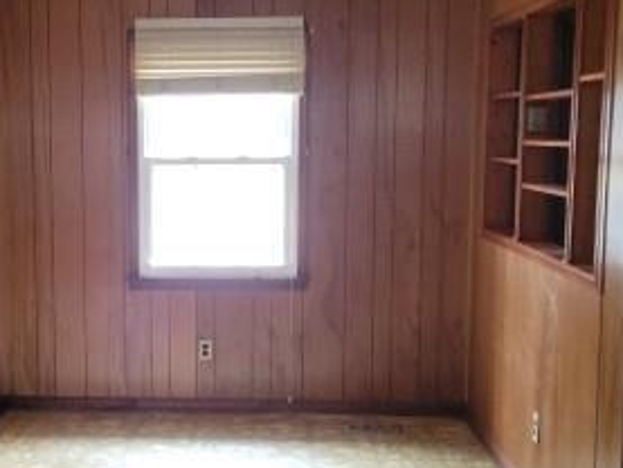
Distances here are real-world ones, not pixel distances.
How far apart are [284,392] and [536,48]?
2256 mm

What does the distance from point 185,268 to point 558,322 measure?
2.30 meters

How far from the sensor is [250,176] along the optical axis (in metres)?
5.63

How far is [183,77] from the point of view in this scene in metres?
5.49

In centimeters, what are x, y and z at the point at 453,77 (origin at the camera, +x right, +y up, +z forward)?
(71, 79, 560)

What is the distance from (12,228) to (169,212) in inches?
33.9

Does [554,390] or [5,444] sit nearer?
[554,390]

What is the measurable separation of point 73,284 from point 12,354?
20.6 inches

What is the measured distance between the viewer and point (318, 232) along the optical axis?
5.65 m

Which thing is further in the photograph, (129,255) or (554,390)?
(129,255)

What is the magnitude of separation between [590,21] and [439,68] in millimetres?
1808

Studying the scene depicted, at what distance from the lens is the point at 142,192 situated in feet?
18.4

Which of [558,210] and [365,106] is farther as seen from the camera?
[365,106]

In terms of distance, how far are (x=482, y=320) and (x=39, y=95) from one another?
256cm

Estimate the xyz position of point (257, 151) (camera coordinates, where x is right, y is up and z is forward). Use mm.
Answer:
(-289, 431, 5626)

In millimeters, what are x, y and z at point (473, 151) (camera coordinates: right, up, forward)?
(811, 415, 5616)

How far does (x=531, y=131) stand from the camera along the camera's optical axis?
4.66 meters

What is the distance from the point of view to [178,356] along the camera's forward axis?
5.72m

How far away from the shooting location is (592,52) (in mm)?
3802

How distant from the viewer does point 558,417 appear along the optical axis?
3986mm

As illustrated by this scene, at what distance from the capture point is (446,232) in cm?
567
